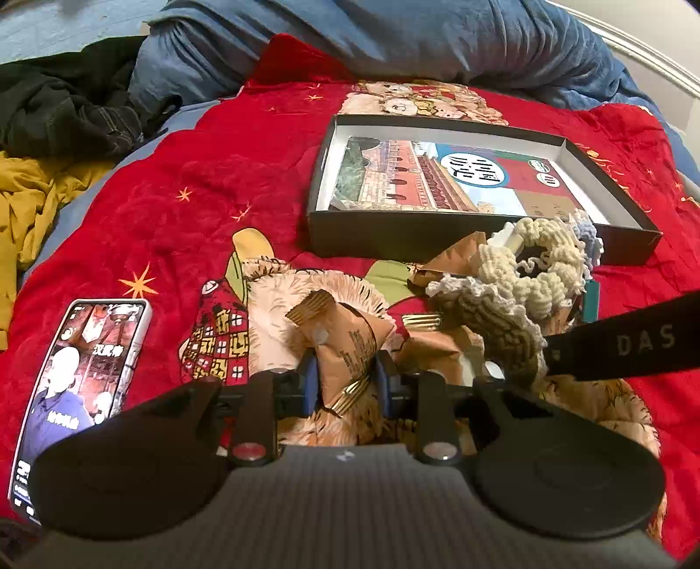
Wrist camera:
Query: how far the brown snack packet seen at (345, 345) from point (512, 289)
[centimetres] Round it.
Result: 8 centimetres.
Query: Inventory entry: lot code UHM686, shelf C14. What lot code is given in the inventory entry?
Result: UHM686
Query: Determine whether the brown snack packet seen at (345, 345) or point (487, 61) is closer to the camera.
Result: The brown snack packet seen at (345, 345).
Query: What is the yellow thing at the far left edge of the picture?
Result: It is a crumpled piece of yellow fabric, possibly clothing.
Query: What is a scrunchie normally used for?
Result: A scrunchie is normally used for tying back hair.
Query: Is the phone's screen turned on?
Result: Yes, the phone's screen is lit up and showing a picture.
